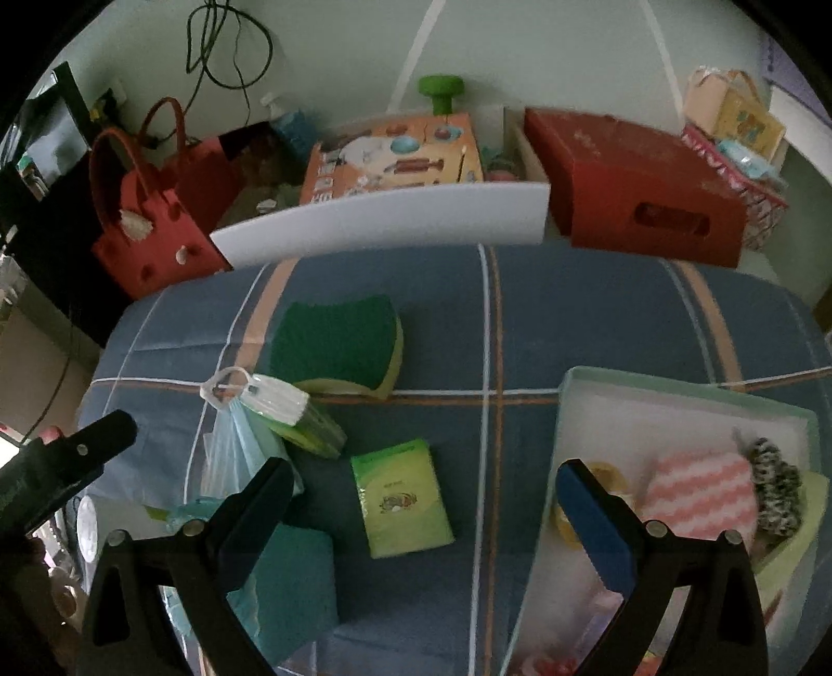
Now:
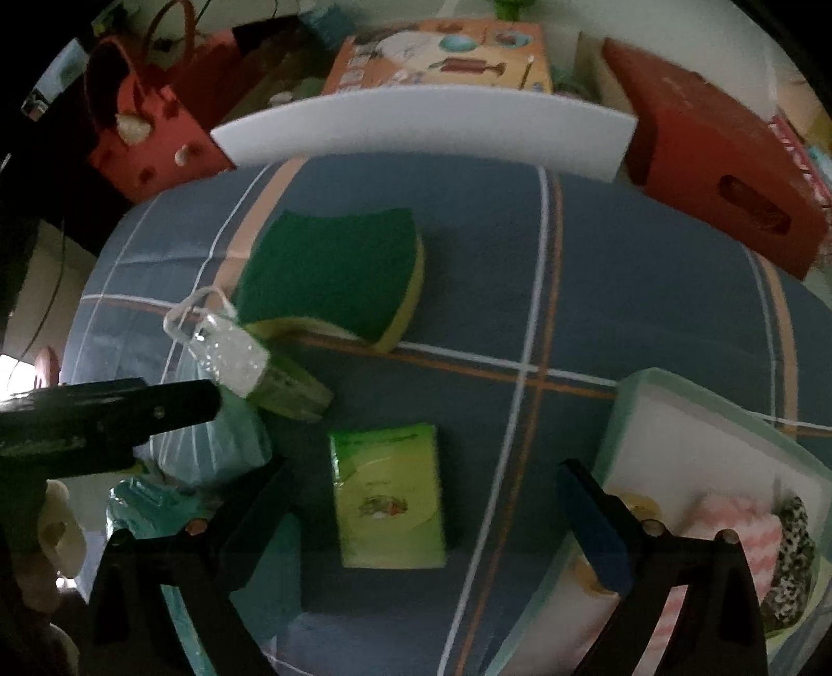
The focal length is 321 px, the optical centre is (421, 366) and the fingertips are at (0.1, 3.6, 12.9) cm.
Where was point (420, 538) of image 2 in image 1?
[430, 520]
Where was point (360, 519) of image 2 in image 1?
[381, 514]
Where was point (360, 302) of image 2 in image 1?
[359, 364]
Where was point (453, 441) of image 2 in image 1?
[443, 453]
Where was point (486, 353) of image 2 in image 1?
[458, 388]
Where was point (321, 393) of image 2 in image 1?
[340, 433]
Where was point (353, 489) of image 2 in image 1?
[373, 492]
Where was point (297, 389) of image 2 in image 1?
[325, 425]
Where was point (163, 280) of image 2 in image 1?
[185, 363]
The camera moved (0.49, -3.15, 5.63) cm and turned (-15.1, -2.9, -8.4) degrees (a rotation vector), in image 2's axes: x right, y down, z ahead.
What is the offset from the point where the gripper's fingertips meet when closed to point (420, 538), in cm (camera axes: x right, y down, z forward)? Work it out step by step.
In image 1: (430, 520)
Lens distortion: large, but it has little effect on this depth
With the camera's turn undone = (430, 520) rotated by (15.1, 2.9, 8.4) degrees = (430, 427)
Shift in y = 427 − 538 = -111 px
Pixels from centre = 427 − 366 = 61 px
Depth = (focal length × move down − pixels from centre × move ahead) / shift = (321 × (-3.15) − 61 × 5.63) / (-111) = (-1011.15 − 343.43) / (-111) = -1354.58 / (-111) = 12.2 cm
Right of the camera ≈ 0.0 cm
Down from the camera ≈ 7.3 cm
From the fingertips = (right, down, depth) − fingertips = (0.0, 7.3, 12.2) − (0.1, 3.6, 12.9) = (-0.1, 3.7, -0.7) cm
Is that point where the fingertips would close? no
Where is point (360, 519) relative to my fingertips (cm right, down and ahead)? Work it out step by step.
In image 1: (381, 514)
Lens distortion: small
With the camera's turn undone = (381, 514) rotated by (15.1, 2.9, 8.4) degrees = (386, 415)
Shift in y = 415 − 519 = -104 px
Pixels from centre = 415 − 366 = 49 px
Depth = (focal length × move down − pixels from centre × move ahead) / shift = (321 × (-3.15) − 49 × 5.63) / (-104) = (-1011.15 − 275.87) / (-104) = -1287.02 / (-104) = 12.4 cm
Right of the camera ≈ -2.6 cm
Down from the camera ≈ 6.5 cm
From the fingertips = (right, down, depth) − fingertips = (-2.6, 6.5, 12.4) − (0.1, 3.6, 12.9) = (-2.7, 2.9, -0.5) cm
Is that point where the fingertips would close? no
